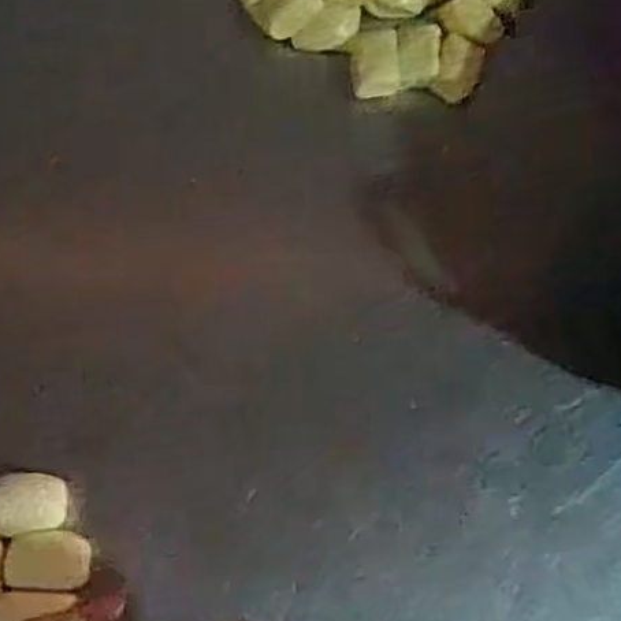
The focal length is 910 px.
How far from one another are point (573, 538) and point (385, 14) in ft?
1.135

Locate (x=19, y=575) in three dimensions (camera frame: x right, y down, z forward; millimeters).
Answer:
(-153, 139, 474)

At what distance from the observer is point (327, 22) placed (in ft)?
1.939

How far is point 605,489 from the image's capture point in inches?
20.94

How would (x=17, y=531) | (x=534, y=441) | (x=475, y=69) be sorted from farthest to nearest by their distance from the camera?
(x=475, y=69)
(x=534, y=441)
(x=17, y=531)

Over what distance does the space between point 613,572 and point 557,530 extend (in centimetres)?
3.8

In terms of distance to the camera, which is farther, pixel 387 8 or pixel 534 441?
pixel 387 8

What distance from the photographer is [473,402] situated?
54.1 centimetres

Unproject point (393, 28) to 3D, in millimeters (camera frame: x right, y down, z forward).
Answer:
(54, -187, 594)

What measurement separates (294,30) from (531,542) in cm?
35.1

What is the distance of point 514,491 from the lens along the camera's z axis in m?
0.530

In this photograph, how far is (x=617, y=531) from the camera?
529mm

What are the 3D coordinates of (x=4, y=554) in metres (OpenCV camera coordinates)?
(-0.162, 0.129, 0.476)

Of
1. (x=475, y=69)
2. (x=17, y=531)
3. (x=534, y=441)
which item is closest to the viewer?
(x=17, y=531)

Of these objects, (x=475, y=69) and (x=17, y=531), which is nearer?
(x=17, y=531)

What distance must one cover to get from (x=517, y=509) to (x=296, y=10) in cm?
34.2

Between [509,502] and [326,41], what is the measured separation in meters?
0.312

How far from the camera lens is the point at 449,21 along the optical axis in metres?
0.595

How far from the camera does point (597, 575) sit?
0.524 m

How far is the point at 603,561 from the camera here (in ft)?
1.724

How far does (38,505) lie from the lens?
491 mm

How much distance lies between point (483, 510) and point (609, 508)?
7.1cm
